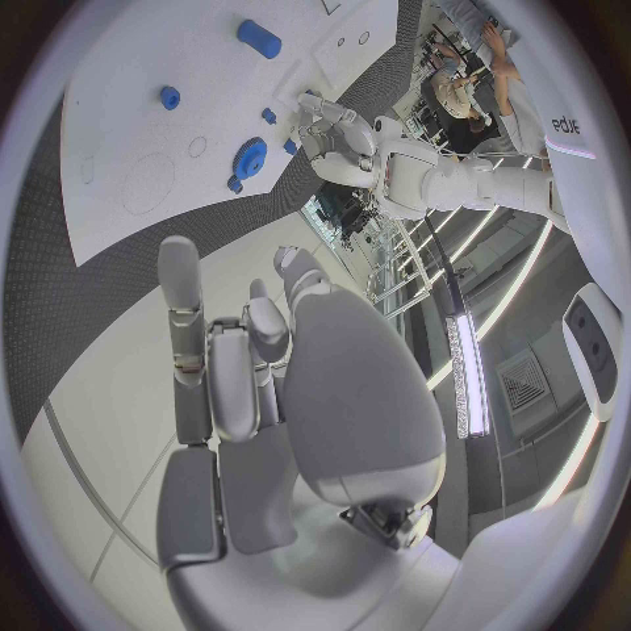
distance camera the surface at x=150, y=285
Reply in plain English.
259 millimetres.
I want to know how far the surface at x=285, y=142 is from the camera. Reply in plain English.
Estimated at 277 millimetres.
Can you estimate how far the surface at x=249, y=134 is from the surface at x=285, y=142? Reply in plain English.
Just about 107 millimetres.
Check the photo: how much farther is the surface at x=245, y=170 than the surface at x=249, y=134? Reply in plain English.
Just about 35 millimetres.
Straight-line distance, the surface at x=162, y=197 to the surface at x=150, y=285? Reply in plain English.
Straight line: 175 millimetres.
Find the depth of the surface at x=162, y=197. Reply in plain English.
It's 157 millimetres away.
Distance of the surface at x=287, y=196 from the lens? Reply in plain English.
The depth is 533 millimetres.
What's the distance between the surface at x=172, y=162 and the surface at x=245, y=170? Reply in plain English.
Around 120 millimetres, point to point.
